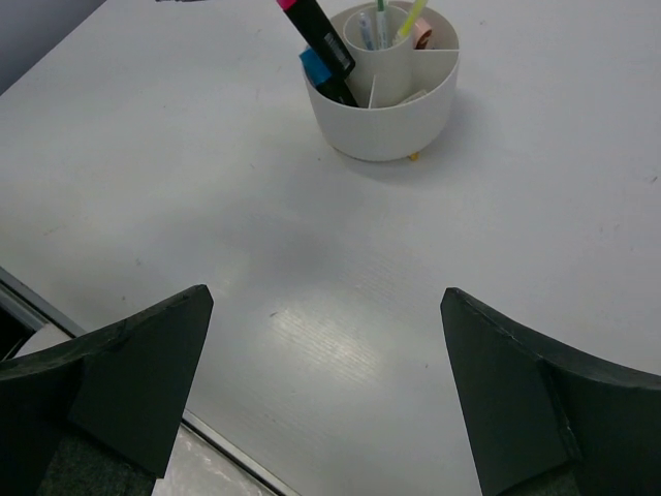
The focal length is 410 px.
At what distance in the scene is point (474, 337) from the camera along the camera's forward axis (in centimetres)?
11.3

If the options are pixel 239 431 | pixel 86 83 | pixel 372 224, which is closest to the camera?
pixel 239 431

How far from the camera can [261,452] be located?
32.9 cm

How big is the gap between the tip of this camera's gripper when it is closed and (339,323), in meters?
0.222

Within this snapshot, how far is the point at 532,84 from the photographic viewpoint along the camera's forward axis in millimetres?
454

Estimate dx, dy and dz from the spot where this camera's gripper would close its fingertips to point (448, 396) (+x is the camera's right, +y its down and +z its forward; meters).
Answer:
(0.094, 0.103, 0.178)

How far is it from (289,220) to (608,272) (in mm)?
299

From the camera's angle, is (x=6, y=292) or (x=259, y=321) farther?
(x=6, y=292)

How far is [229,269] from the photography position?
0.405 meters

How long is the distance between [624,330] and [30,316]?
558mm

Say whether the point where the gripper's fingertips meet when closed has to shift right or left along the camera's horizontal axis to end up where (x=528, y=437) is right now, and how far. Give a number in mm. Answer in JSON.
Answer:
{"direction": "right", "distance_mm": 44}

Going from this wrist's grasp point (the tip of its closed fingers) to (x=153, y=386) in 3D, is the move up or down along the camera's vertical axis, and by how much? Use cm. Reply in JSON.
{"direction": "down", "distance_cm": 1.8}

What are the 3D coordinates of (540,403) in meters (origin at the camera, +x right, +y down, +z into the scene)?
(0.038, 0.030, 0.076)

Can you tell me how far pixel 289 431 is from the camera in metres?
0.332

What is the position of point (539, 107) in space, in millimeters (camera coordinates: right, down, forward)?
(218, -149, 438)

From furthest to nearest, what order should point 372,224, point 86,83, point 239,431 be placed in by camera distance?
point 86,83 → point 372,224 → point 239,431

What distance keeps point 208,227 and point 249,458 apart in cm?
22.8

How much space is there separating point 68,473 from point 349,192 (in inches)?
14.46

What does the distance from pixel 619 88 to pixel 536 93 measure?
0.280 feet

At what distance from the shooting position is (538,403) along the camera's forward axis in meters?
0.076

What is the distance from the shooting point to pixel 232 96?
0.512m

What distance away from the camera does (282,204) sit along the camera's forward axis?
0.430 m

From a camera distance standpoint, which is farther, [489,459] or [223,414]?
[223,414]

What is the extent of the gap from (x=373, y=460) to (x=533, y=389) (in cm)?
27.5

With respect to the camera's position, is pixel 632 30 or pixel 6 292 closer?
pixel 6 292

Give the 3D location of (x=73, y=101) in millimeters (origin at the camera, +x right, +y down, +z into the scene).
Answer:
(-367, -198, 553)

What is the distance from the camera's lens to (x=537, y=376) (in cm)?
7.7
